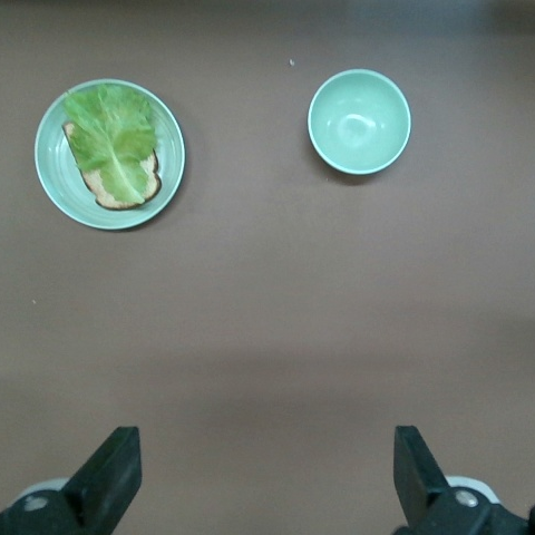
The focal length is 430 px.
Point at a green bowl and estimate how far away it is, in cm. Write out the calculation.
Location: (360, 114)
Opposite edges: (322, 84), (396, 158)
Apparent span = sqrt((396 - 322)**2 + (158 - 84)**2) = 105 px
Actual span ~ 13.6 cm
Depth = focal length * actual span / apparent span = 430 * 13.6 / 105 = 55.7 cm
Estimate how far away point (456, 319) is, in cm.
62.8
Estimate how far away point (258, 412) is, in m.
0.62
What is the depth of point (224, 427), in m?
0.62
